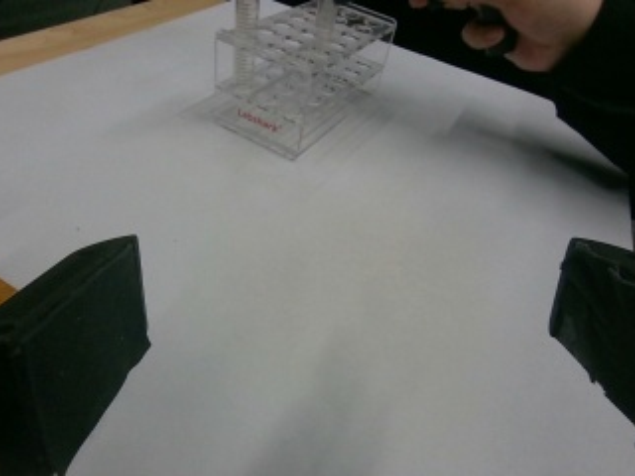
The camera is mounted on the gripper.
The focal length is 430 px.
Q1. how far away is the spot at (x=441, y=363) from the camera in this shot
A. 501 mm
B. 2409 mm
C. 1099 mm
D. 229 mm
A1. D

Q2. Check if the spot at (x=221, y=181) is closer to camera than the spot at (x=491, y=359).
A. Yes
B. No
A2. B

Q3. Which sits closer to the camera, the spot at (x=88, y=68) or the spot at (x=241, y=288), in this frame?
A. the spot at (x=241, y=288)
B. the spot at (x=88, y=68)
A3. A

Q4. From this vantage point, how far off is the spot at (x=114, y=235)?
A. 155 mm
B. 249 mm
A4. B

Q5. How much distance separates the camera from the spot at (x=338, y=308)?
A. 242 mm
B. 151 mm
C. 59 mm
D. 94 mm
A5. A

